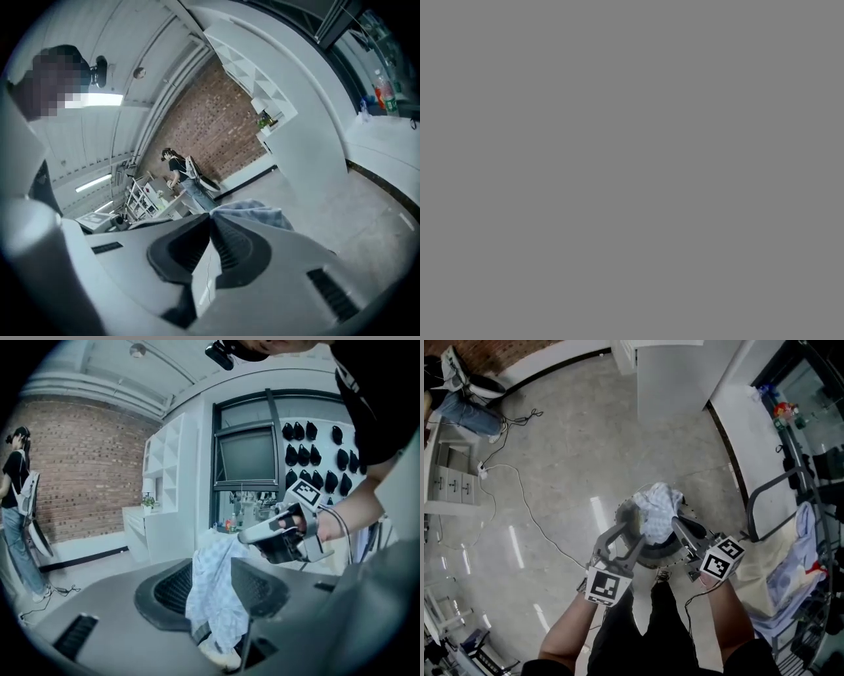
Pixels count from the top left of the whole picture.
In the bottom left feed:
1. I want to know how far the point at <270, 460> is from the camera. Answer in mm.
1156 mm
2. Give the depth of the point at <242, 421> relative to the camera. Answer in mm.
1272 mm
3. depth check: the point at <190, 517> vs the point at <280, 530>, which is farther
The point at <190, 517>
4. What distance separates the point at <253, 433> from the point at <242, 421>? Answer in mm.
404 mm
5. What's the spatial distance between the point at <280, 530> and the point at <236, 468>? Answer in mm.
1481 mm
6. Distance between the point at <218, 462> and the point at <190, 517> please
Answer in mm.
915 mm
